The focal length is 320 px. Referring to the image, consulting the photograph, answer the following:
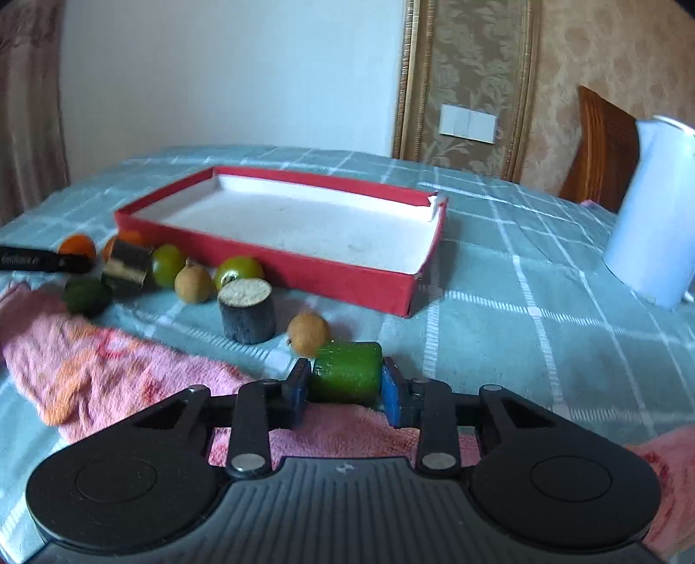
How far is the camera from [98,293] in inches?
7.51

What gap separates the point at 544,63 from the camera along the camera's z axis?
699 mm

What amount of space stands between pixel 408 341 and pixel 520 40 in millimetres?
992

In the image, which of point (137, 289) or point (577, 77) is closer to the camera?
point (137, 289)

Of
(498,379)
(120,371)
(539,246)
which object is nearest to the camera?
(120,371)

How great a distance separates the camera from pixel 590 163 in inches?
29.82

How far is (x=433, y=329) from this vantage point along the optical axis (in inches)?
8.51

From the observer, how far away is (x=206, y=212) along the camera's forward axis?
35.3cm

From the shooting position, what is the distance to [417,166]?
61.2 centimetres

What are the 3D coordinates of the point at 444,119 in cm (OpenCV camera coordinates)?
(27.8, -47.6, 78.9)

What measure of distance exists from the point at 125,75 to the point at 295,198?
0.965m

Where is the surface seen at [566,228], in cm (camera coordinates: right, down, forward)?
(35.5, -9.7, 42.8)

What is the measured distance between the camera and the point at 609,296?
0.270 metres

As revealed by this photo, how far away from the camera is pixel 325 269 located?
0.713ft

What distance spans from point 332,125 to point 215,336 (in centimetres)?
86.1

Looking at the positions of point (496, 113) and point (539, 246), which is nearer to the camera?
point (539, 246)

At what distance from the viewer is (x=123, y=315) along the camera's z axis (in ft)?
0.653

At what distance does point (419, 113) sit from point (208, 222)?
69.8 cm

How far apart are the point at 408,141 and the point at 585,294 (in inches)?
27.44

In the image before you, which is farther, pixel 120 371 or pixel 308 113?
pixel 308 113

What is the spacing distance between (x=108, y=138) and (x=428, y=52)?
1.081 m

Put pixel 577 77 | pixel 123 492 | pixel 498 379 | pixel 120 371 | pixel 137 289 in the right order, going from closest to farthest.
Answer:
pixel 123 492, pixel 120 371, pixel 498 379, pixel 137 289, pixel 577 77

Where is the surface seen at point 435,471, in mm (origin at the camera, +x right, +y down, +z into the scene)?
(18, 35, 54)
